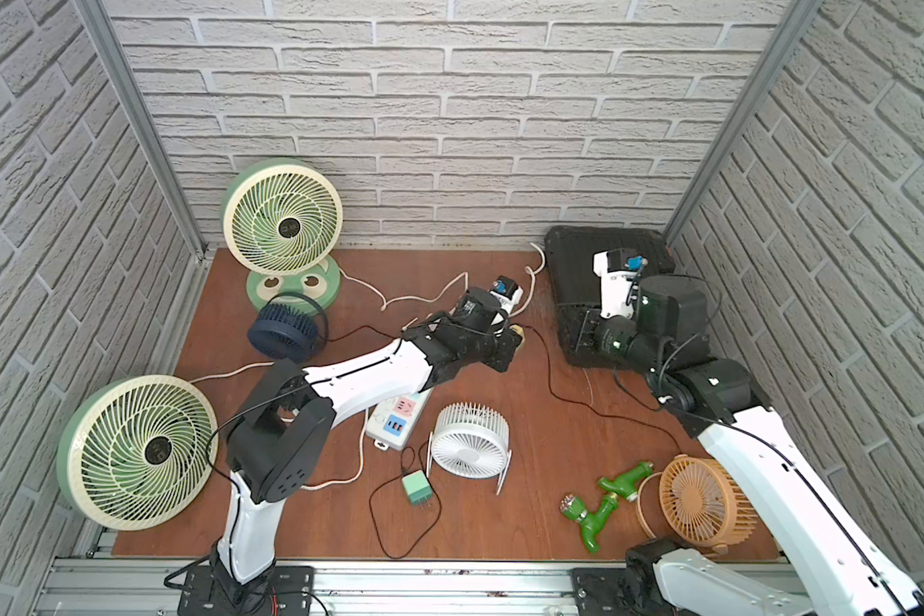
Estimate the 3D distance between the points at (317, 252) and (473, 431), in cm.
48.3
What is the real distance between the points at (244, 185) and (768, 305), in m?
0.986
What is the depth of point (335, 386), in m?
0.535
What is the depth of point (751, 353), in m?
0.948
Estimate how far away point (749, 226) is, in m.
0.954
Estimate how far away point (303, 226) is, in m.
0.950
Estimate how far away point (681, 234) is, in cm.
119.3
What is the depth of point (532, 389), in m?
0.982
